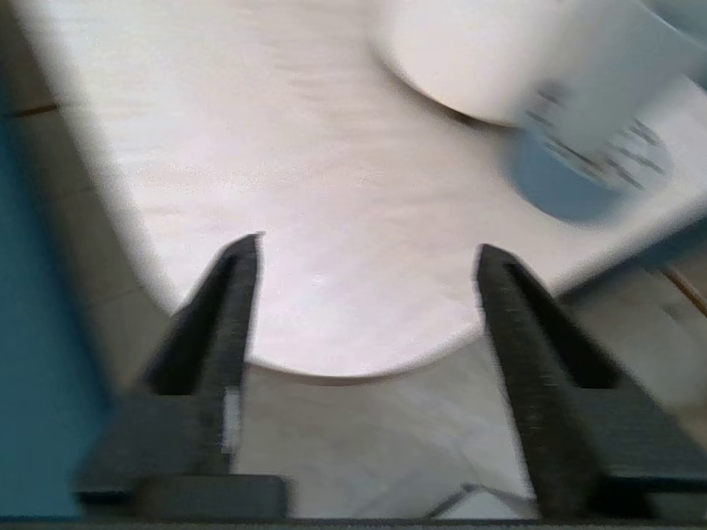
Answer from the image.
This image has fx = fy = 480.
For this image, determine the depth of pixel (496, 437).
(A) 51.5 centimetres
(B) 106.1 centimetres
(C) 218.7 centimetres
(B)
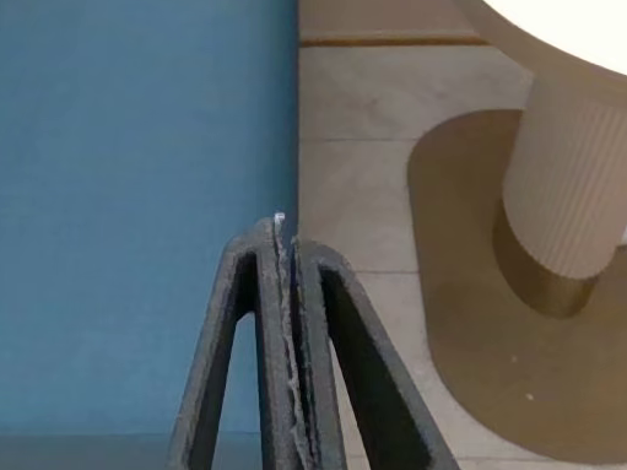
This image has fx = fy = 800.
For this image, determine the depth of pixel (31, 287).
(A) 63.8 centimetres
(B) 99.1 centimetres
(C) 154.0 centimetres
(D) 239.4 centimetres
(A)
